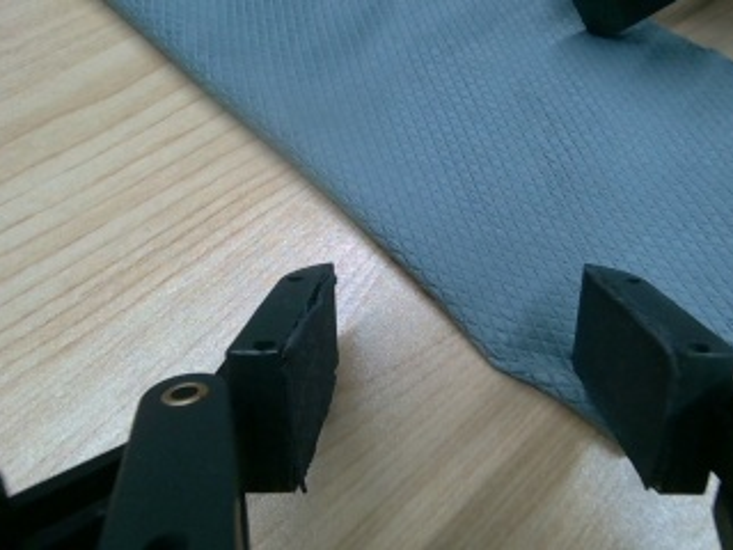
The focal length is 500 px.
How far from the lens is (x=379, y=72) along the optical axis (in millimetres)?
149

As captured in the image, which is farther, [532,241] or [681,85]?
[681,85]

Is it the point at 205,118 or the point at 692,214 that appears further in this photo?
the point at 205,118

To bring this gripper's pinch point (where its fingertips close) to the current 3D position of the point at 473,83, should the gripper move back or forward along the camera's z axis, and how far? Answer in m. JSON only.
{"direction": "forward", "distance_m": 0.034}

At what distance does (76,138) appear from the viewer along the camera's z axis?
0.14 m

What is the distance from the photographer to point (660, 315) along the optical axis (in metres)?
0.07

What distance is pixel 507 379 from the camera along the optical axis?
10.4cm

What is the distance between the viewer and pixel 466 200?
0.13m

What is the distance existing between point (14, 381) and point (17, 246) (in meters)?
0.04

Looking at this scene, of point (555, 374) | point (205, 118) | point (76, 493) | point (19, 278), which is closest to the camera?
point (76, 493)

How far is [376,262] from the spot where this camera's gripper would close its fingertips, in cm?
2.2

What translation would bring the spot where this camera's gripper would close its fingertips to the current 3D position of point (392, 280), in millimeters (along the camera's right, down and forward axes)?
(-14, -5, 6)

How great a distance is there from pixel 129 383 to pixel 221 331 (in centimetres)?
2.2

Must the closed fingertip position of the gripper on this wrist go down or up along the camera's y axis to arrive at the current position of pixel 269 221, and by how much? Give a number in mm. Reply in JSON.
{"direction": "up", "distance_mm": 20}

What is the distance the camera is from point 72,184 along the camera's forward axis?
137mm

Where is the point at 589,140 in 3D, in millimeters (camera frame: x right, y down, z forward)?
(62, -37, 133)

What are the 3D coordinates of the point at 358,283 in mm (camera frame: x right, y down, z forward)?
(-2, 2, 117)

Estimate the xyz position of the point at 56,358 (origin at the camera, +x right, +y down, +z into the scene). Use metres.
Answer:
(-0.068, 0.018, 0.115)

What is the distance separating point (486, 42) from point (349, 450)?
128 millimetres

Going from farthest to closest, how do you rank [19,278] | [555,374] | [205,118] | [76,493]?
1. [205,118]
2. [19,278]
3. [555,374]
4. [76,493]

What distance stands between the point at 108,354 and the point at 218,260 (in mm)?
31

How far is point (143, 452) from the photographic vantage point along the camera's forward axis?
57 mm

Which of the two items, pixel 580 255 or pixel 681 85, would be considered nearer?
pixel 580 255

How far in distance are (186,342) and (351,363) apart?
0.123ft

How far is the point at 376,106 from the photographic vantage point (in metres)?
0.14

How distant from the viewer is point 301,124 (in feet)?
0.46

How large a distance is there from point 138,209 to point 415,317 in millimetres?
77
